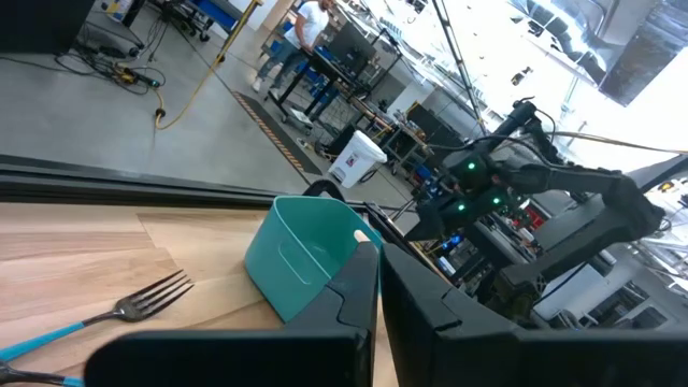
To point the jaws dead-on at the handle at (32, 344), how much should they move horizontally and vertically in the end effector's frame? Round it. 18 centimetres left / 9 centimetres down
Tell me whether the teal-handled fork at (144, 302) sits left of the fingers. Answer yes or no. yes
Give the along-axis distance from the fingertip plane to the teal-handled fork at (144, 302). Round it. around 12 centimetres
How far does the hand have to reach forward to get level with the handle at (32, 344)? Round it. around 6 centimetres
